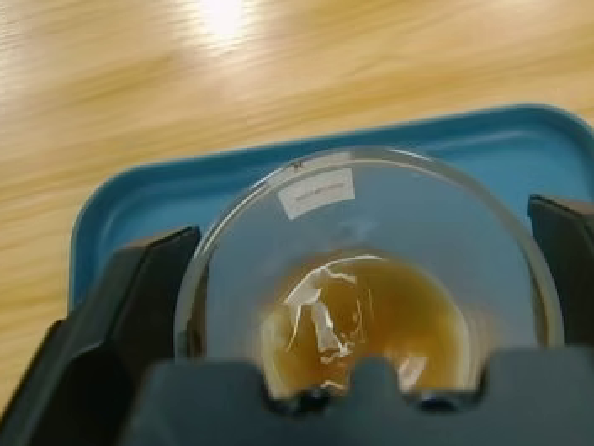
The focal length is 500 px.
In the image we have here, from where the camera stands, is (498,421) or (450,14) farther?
(450,14)

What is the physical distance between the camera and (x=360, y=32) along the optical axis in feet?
0.839

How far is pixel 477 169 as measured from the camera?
8.52 inches

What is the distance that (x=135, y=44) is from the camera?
286mm

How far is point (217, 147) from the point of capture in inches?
10.01

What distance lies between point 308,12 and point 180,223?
12.6cm

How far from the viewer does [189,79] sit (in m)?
0.271

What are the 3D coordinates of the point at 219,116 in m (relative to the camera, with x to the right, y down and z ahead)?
(-0.038, -0.052, 0.260)

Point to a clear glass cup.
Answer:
(322, 192)

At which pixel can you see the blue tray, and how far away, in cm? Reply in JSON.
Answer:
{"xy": [559, 145], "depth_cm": 21.1}

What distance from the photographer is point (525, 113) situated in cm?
21.2

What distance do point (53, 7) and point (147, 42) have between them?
2.61 inches

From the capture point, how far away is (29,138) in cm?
28.3

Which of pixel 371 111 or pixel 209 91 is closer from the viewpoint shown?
pixel 371 111

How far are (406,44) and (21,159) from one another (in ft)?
0.671

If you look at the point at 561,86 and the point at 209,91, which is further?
the point at 209,91

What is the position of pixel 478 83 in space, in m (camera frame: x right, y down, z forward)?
(0.086, -0.066, 0.232)

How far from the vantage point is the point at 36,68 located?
0.297 meters

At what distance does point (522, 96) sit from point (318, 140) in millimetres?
97
